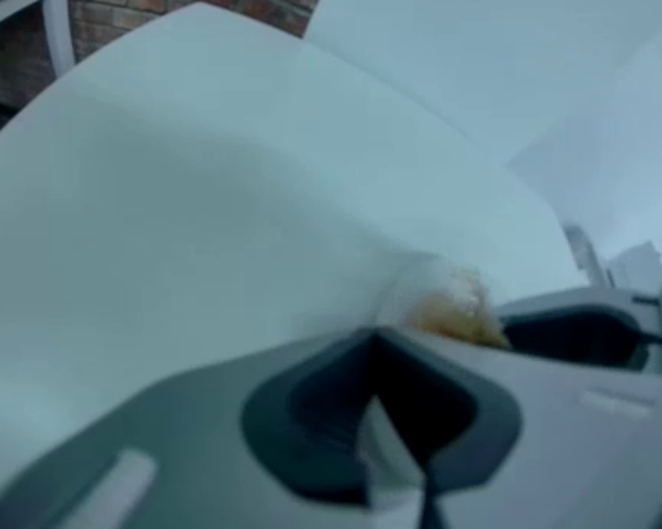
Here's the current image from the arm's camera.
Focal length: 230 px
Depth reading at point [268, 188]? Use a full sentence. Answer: The camera sees point [268, 188] at a depth of 13.6 cm.
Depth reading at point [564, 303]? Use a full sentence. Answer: The camera sees point [564, 303] at a depth of 8.9 cm.
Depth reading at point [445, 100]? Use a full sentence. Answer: The camera sees point [445, 100] at a depth of 25.6 cm.
